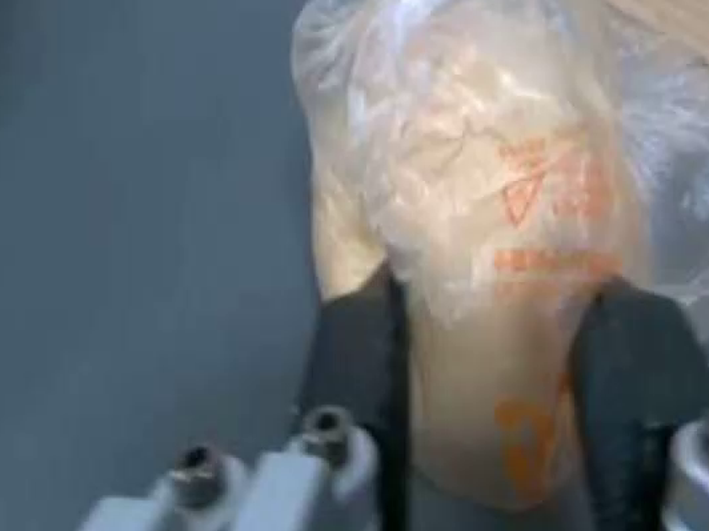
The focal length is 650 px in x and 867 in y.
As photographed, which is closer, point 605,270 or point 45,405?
point 605,270

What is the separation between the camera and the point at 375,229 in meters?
0.121

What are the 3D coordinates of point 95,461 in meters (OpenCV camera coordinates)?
(-0.054, 0.031, 0.143)

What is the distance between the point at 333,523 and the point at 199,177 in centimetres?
12.0

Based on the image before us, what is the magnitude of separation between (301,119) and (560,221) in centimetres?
10.4

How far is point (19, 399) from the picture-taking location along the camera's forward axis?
0.498 feet

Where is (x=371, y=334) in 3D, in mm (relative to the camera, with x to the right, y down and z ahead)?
(3, 8, 104)

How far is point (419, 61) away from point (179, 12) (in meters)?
0.125

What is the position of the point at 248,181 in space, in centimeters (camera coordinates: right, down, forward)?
(-2.8, -1.7, 18.3)

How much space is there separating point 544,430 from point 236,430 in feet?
0.220

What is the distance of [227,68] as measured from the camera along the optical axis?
207 mm

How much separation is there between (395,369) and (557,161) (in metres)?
0.040

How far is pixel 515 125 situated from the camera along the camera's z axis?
0.367 ft

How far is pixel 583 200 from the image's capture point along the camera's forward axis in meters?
0.109

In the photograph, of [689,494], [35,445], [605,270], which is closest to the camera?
[689,494]

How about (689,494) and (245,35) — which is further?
(245,35)

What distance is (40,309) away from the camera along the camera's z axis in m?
0.164

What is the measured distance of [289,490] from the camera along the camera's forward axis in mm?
74

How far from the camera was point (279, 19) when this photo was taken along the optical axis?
0.219 metres

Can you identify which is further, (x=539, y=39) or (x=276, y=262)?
(x=276, y=262)

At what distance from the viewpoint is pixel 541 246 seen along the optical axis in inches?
4.22

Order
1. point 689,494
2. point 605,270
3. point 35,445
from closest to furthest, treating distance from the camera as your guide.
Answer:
point 689,494, point 605,270, point 35,445

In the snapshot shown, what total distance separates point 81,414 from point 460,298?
0.089 meters
